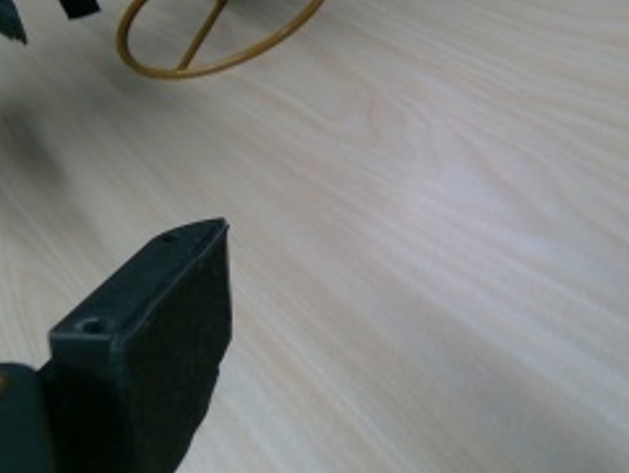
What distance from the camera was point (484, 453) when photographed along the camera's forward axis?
0.587ft

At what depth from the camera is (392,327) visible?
21.4 cm

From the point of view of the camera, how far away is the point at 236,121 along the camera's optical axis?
0.315 meters

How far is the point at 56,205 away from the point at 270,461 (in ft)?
0.658

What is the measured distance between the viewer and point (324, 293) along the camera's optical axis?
23.4 cm

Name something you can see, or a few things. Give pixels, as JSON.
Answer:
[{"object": "ring", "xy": [225, 3]}]

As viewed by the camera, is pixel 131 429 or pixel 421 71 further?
pixel 421 71

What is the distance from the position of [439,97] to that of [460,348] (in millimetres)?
130

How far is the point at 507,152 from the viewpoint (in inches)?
9.41

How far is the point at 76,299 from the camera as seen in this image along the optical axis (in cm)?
28.2

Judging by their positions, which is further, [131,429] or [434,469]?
[434,469]

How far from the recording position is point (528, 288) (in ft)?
0.664

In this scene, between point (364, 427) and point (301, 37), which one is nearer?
point (364, 427)

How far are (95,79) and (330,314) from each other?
261 mm

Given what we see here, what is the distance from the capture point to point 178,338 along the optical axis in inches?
3.16

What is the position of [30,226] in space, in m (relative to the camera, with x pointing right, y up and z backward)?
(-0.152, 0.006, -0.326)

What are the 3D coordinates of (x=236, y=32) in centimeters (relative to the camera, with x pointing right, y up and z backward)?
(-4.9, 13.1, -36.6)

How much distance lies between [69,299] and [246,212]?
9.3 centimetres
